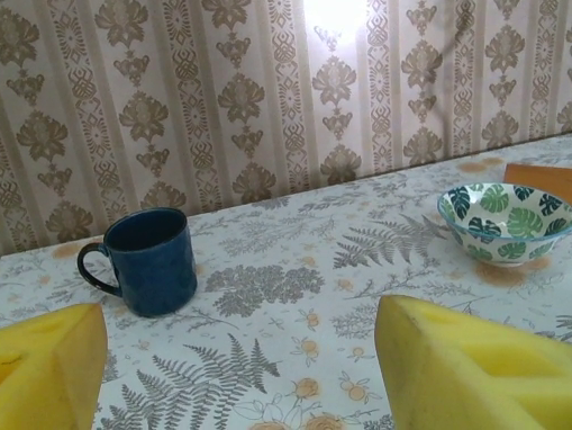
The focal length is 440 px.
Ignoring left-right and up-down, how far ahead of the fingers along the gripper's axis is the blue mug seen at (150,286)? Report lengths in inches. 10.6
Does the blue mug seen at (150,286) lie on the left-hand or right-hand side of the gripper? left
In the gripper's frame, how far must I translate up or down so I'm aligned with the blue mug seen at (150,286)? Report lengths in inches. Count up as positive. -9.2
